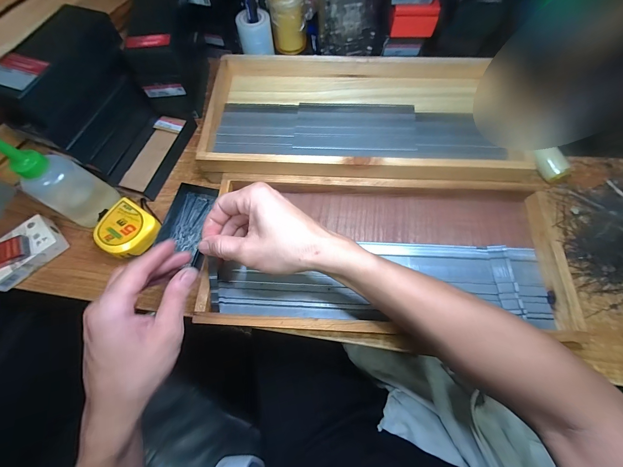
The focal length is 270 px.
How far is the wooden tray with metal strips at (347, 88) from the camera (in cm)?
39.5
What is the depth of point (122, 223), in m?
0.34
